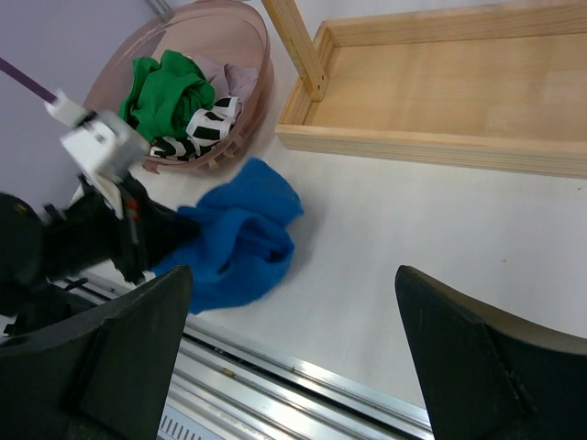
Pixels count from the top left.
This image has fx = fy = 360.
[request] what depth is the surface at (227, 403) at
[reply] ~19.0 in
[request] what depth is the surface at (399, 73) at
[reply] ~22.8 in
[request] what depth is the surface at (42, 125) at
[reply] ~30.4 in
